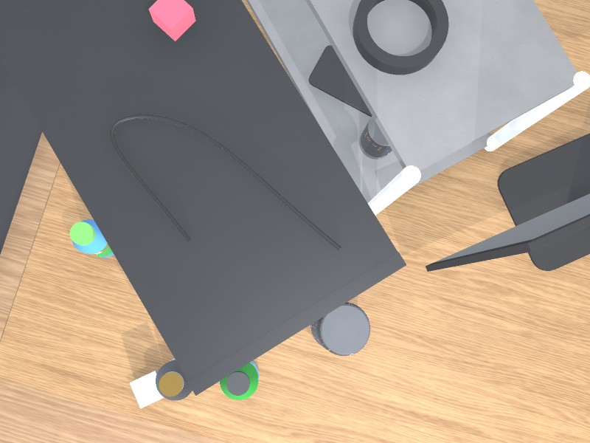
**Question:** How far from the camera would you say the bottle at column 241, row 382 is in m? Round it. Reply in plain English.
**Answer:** In this image, the depth of the bottle at column 241, row 382 is roughly 0.89 m.

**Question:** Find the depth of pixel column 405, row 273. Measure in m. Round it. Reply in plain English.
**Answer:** Relative to the camera, pixel column 405, row 273 sits at a depth of 1.05 m.

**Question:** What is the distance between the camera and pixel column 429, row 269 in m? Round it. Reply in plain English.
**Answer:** Pixel column 429, row 269 lies at roughly 0.91 m from the camera.

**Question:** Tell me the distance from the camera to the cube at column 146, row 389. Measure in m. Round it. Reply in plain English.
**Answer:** From the lens, the cube at column 146, row 389 is about 0.97 m away.

